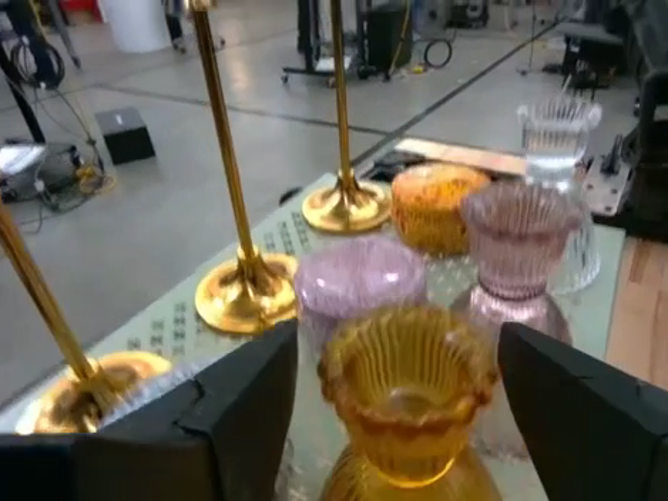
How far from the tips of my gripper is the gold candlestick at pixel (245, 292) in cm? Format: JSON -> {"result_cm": 14.8}
